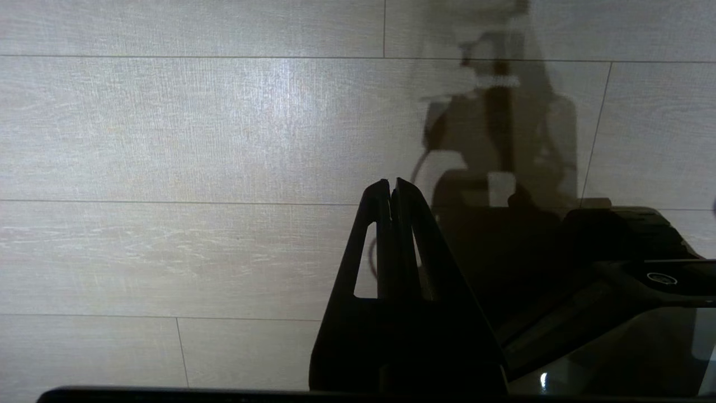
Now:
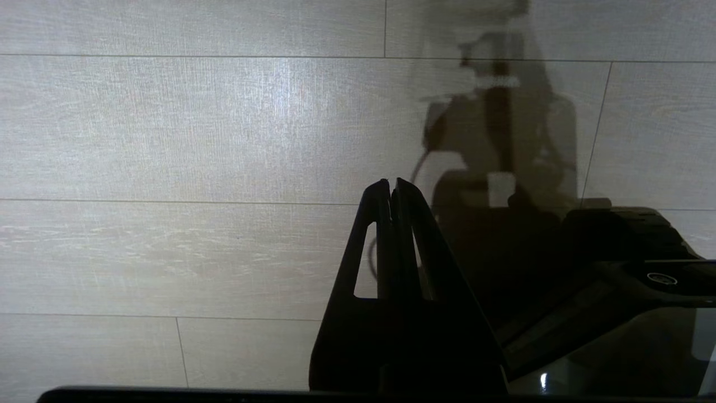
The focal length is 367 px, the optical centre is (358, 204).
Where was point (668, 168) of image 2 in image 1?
[668, 167]
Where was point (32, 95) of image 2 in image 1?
[31, 96]
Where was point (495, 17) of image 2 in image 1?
[494, 17]
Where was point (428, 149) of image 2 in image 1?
[428, 149]
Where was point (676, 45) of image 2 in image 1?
[675, 44]
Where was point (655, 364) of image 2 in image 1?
[655, 364]
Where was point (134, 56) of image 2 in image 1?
[134, 56]
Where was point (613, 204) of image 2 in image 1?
[613, 203]
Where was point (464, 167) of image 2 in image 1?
[464, 166]
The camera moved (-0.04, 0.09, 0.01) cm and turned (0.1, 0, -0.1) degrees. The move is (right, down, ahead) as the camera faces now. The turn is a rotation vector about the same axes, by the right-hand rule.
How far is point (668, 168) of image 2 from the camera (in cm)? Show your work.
Same point in image 1: (668, 167)
Lens distortion: small
Without the rotation = (668, 167) rotated by (-0.1, 0, 0.1) degrees = (668, 168)
Shift in x = 668 − 668 = 0 px, too small to triangulate
Depth ≈ 49.4 cm
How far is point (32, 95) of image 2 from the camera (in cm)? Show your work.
Same point in image 1: (31, 96)
Lens distortion: small
Without the rotation = (31, 96) rotated by (-0.1, 0, 0.1) degrees = (31, 96)
Shift in x = 31 − 32 = -1 px, too small to triangulate
Depth ≈ 48.3 cm
